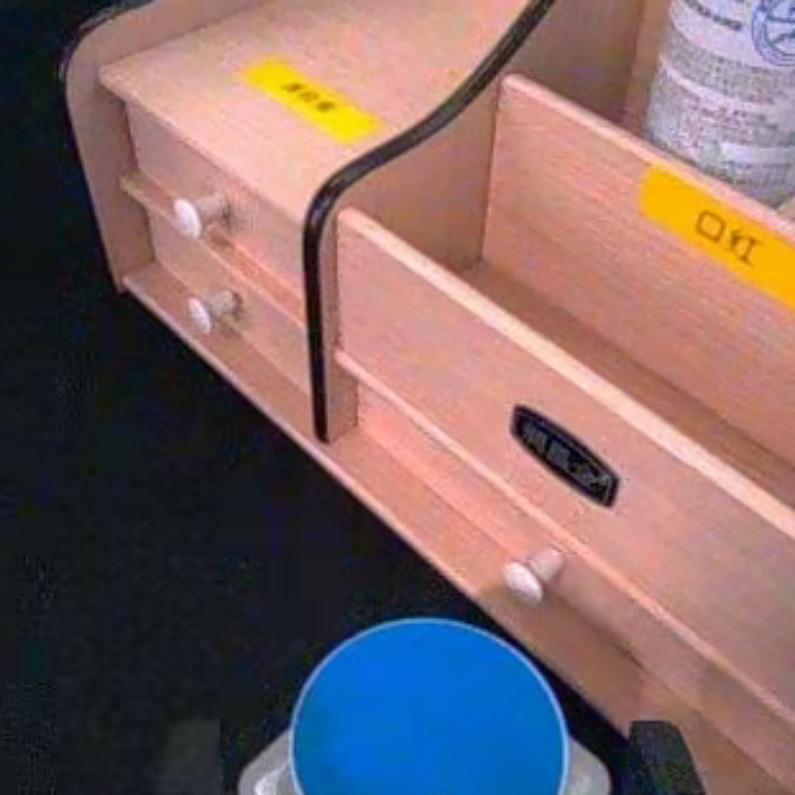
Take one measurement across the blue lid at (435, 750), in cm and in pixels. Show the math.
Real size ~ 5.2 cm
Opposite edges: (292, 750), (566, 750)
Apparent size = 566 - 292 = 274 px
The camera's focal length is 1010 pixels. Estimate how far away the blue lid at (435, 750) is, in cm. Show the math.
Distance from the camera = focal length * real size / apparent size = 1010 * 5.2 / 274 = 19.2 cm
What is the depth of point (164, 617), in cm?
27.3
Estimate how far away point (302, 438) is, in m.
0.309
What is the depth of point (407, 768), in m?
0.190
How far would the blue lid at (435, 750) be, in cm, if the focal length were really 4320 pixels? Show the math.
Distance from the camera = focal length * real size / apparent size = 4320 * 5.2 / 274 = 82.0 cm
